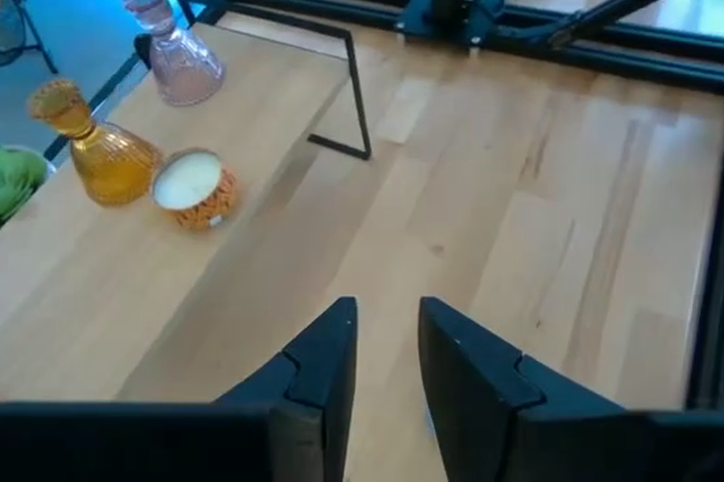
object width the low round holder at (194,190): 2.6 inches
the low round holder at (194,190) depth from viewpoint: 13.0 inches
